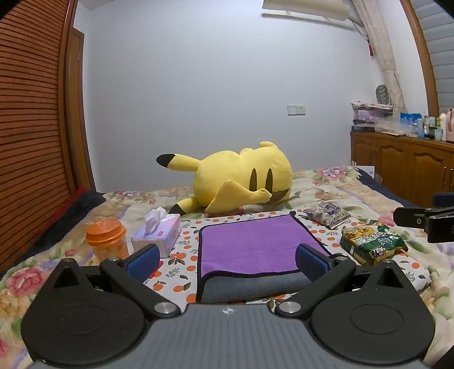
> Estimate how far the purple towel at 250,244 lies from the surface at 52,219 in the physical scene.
754 millimeters
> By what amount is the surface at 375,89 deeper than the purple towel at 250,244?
1122 millimeters
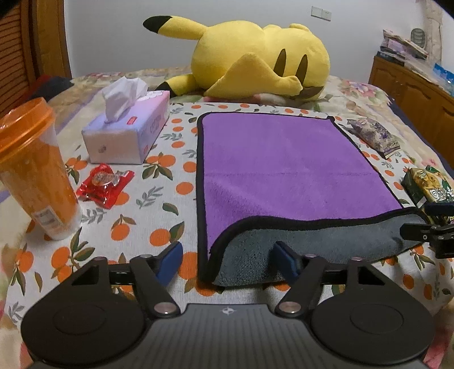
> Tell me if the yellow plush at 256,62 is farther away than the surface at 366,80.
no
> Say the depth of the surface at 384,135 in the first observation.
1297 millimeters
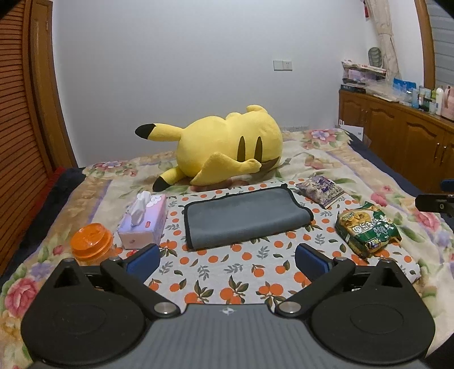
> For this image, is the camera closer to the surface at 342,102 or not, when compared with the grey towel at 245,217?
no
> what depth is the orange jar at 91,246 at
277 millimeters
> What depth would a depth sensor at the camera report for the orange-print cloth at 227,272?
391 millimeters
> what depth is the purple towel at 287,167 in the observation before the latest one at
277 millimeters
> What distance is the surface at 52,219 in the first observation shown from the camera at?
611 millimeters
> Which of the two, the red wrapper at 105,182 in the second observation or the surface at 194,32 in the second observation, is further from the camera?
the surface at 194,32 in the second observation
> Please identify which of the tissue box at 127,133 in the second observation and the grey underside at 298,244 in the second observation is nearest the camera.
the grey underside
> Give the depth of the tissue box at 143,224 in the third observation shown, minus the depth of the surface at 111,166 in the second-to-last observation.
186 millimeters
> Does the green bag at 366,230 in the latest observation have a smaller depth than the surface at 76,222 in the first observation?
yes
